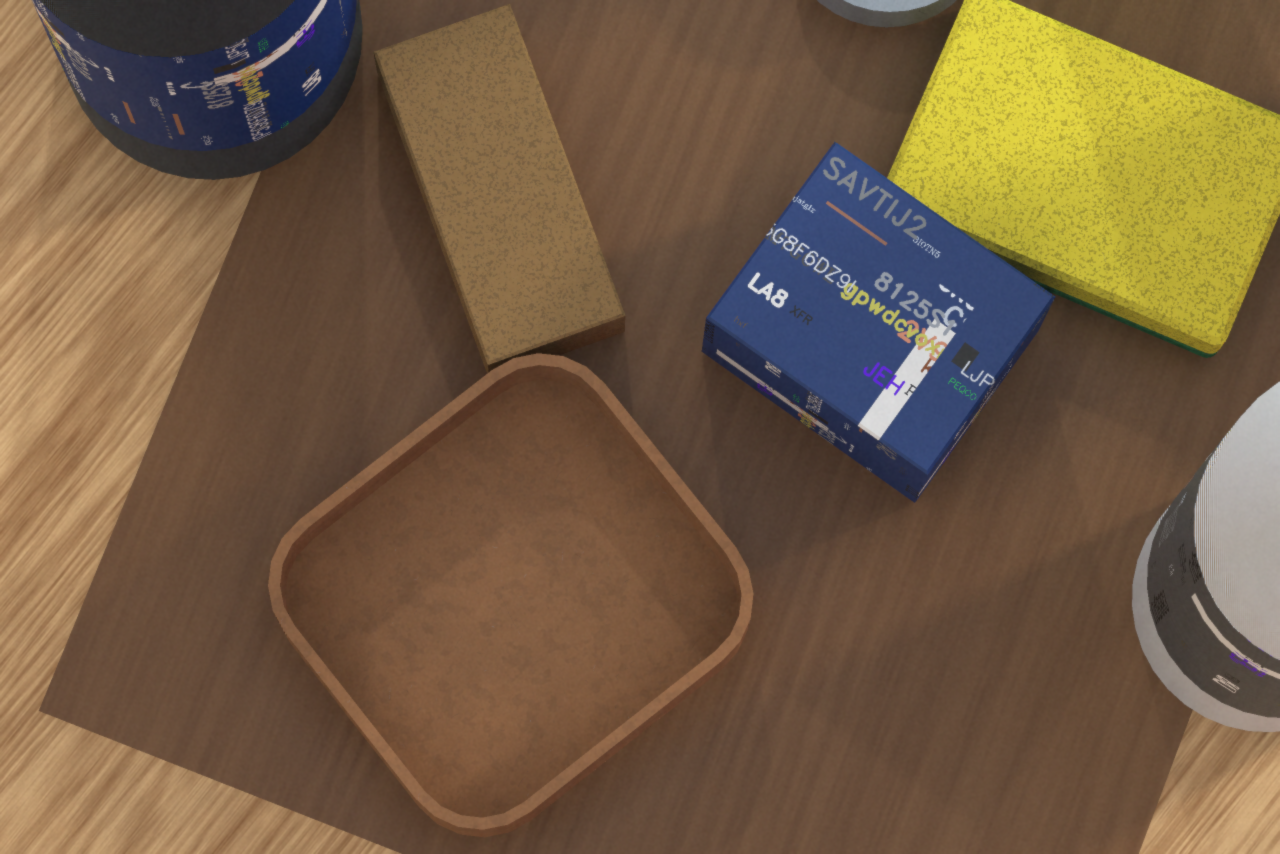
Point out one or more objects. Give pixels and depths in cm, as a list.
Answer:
- tray (511, 594): 145.2 cm

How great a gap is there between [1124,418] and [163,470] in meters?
0.278

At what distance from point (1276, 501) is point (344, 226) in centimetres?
34.1

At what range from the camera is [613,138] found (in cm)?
147.7

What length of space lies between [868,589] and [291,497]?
168 millimetres

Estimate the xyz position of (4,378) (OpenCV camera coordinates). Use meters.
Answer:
(-0.183, -0.014, 1.464)

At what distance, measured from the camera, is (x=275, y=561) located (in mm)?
1428

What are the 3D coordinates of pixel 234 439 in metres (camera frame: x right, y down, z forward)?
(-0.117, 0.004, 1.461)

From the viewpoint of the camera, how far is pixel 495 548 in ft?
4.771

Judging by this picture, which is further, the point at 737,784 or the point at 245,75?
the point at 737,784

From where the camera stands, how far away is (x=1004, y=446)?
1.464m

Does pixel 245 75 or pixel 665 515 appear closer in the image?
pixel 245 75

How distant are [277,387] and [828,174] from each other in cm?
17.4

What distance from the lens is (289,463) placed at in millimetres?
1461

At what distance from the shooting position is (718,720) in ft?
4.758

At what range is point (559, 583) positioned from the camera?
57.20 inches

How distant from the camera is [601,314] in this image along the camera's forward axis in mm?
1440
